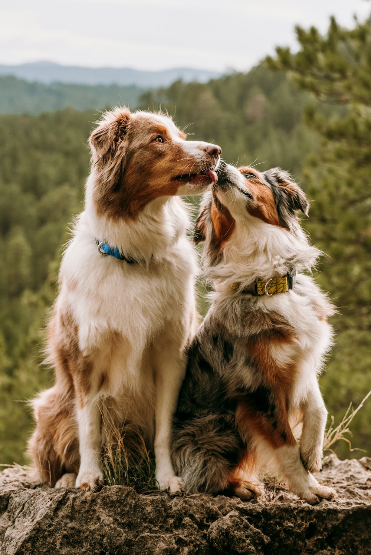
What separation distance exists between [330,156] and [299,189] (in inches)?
261

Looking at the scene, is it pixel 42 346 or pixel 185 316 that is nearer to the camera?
pixel 185 316

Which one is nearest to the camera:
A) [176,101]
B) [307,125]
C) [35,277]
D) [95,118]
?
[95,118]

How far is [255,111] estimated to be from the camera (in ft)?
194

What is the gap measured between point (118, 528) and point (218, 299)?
1.53 metres

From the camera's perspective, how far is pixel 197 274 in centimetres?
357

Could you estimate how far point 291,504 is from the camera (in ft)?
10.5

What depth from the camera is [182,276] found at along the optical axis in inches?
135

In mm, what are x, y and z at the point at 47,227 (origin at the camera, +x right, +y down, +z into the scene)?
(-11683, -4203, 45438)

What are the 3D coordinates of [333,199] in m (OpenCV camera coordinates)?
(2.66, -1.40, 9.66)

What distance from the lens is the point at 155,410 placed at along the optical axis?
11.6 feet

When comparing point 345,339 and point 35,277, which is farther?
point 35,277

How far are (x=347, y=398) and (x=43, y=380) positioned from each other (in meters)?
10.5

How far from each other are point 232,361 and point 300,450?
71 cm

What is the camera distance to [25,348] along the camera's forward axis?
19.8 metres

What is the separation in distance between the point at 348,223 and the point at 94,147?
6666mm

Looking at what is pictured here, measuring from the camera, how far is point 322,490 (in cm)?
333

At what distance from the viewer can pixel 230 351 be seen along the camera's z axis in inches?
134

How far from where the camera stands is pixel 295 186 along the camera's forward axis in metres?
3.77

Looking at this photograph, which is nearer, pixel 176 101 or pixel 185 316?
pixel 185 316

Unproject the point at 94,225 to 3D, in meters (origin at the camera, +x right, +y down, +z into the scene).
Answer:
(-0.57, -0.33, 3.34)

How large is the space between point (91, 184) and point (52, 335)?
113cm

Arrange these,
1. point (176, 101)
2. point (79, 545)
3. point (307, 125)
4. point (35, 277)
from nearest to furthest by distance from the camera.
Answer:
point (79, 545), point (307, 125), point (35, 277), point (176, 101)
